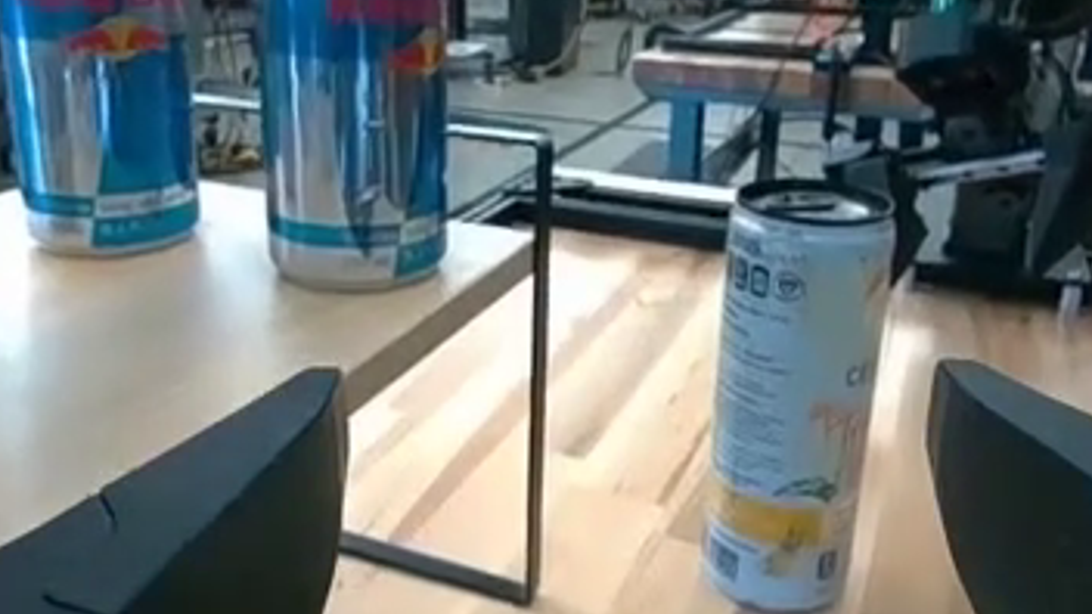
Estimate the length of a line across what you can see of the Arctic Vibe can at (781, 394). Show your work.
Physical size ≈ 5.3 cm
Endpoints: (719, 389), (870, 402)
Size in pixels = √((870 − 719)² + (402 − 389)²) = 152 px
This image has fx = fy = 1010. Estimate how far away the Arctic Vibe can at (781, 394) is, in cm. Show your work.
Distance from the camera = focal length × physical size ÷ size in pixels = 1010 × 5.3 ÷ 152 = 35.2 cm
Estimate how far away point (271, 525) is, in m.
0.083
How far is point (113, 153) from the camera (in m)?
0.302
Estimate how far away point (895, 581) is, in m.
0.404
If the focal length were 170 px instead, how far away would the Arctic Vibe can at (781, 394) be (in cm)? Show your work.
Distance from the camera = focal length × physical size ÷ size in pixels = 170 × 5.3 ÷ 152 = 5.9 cm
